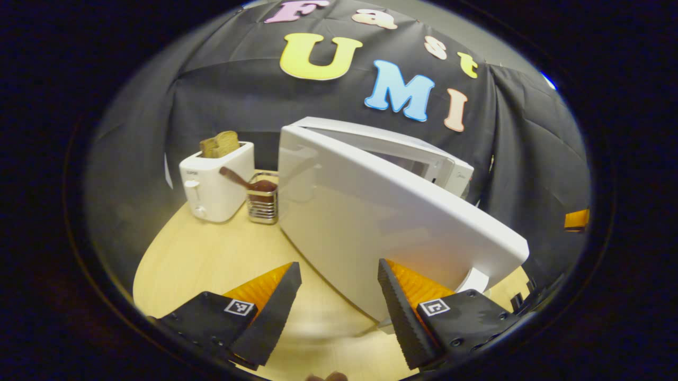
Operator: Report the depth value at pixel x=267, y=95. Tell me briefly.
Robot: Along the camera's viewing axis, pixel x=267, y=95 is 512mm out.
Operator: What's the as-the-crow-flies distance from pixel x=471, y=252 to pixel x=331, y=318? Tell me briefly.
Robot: The 3D distance between pixel x=471, y=252 and pixel x=331, y=318 comes to 252mm.
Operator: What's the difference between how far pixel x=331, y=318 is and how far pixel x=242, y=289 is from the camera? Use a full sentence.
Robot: Pixel x=331, y=318 is more remote from the camera than pixel x=242, y=289 by 125mm.
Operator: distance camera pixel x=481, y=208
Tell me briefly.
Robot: The image puts pixel x=481, y=208 at a depth of 897mm.
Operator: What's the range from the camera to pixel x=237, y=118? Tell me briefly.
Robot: The camera is separated from pixel x=237, y=118 by 518mm.
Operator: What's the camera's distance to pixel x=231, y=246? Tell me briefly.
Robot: Measured from the camera, pixel x=231, y=246 is 296mm away.
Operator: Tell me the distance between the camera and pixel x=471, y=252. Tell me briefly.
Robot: Pixel x=471, y=252 sits 92mm from the camera.
